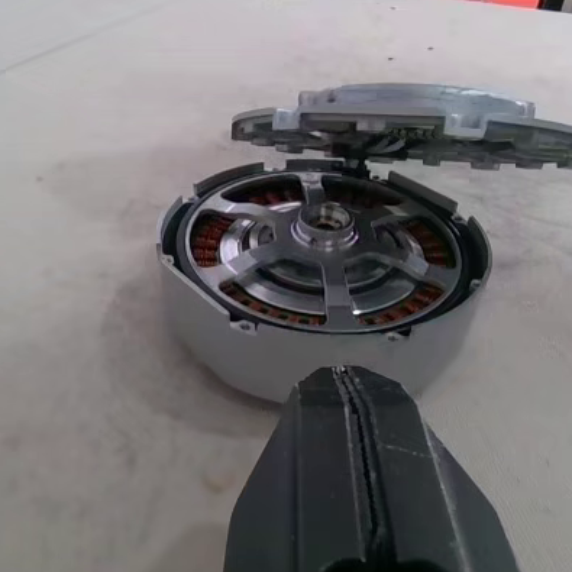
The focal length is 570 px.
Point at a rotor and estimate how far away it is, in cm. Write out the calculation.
Location: (320, 249)
Edge pixels: (183, 241), (464, 261)
Size in pixels = √((464 - 183)² + (261 - 241)²) = 282 px
Physical size ≈ 8.2 cm
Depth = focal length × physical size / size in pixels = 570 × 8.2 / 282 = 16.6 cm
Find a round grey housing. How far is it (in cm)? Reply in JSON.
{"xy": [320, 314], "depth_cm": 14.6}
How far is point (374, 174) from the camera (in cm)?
24.1
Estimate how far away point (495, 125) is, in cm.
13.8
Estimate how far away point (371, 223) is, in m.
0.17
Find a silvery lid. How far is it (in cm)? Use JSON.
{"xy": [422, 122], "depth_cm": 14.1}
